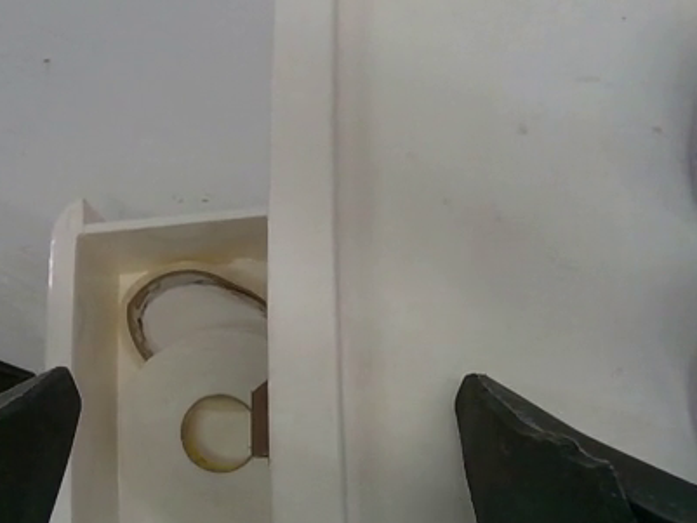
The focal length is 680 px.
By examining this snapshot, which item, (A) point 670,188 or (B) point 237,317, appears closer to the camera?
(A) point 670,188

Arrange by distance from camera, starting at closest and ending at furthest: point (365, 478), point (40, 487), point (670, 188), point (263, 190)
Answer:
point (40, 487) < point (365, 478) < point (670, 188) < point (263, 190)

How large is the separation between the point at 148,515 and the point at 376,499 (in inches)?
10.42

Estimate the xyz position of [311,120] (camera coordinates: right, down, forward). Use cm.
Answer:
(-0.9, -3.3, 16.2)

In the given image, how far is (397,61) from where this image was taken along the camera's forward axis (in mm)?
178

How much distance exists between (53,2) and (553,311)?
1.449 ft

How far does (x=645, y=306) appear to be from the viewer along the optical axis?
160 millimetres

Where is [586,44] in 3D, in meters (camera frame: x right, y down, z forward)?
(0.059, -0.054, 0.180)

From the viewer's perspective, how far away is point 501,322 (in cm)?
15.8

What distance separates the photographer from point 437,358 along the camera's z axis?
0.155 meters

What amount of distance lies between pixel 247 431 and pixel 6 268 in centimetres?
18.7

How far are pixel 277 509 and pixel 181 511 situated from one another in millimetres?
252

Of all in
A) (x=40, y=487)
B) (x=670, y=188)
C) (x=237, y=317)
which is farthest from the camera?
(x=237, y=317)

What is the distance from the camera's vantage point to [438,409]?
0.152 metres

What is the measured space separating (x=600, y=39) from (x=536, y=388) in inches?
3.57

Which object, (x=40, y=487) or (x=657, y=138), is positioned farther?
(x=657, y=138)

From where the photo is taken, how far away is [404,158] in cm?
17.0

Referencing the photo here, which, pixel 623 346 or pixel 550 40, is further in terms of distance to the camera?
pixel 550 40

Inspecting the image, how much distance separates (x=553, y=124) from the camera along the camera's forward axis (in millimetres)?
173

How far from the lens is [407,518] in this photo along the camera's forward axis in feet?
0.472

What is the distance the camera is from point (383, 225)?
0.165 meters

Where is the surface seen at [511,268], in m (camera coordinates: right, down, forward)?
(0.038, 0.002, 0.162)

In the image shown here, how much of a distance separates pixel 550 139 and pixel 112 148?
1.093ft
